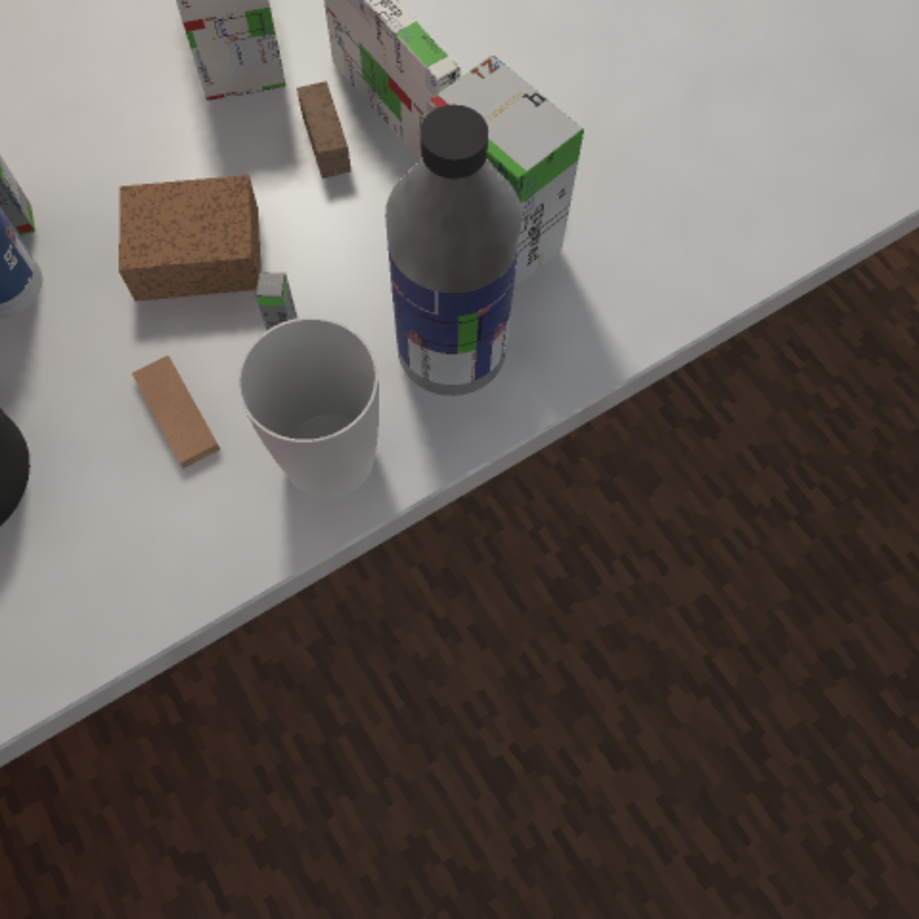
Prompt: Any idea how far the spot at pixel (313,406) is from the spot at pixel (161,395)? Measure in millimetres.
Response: 91

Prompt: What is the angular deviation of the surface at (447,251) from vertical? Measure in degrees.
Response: 28

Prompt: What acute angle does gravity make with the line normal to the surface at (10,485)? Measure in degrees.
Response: 90

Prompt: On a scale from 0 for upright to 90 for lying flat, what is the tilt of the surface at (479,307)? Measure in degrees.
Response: 0

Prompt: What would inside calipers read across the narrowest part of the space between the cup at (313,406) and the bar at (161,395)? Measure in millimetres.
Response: 36

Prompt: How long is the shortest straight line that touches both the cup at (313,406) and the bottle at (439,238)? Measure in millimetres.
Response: 34

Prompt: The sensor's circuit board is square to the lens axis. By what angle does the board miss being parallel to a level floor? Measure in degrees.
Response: 22

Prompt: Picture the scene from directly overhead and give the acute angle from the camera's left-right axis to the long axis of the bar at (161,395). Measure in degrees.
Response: 59

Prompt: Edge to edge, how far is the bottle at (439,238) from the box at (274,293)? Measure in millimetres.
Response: 63

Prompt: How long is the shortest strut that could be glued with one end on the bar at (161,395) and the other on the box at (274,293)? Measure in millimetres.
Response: 58

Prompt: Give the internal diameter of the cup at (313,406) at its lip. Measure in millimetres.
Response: 67

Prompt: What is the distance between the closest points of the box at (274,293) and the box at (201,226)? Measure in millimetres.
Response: 22

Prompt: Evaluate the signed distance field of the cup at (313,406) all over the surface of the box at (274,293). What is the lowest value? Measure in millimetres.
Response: 47

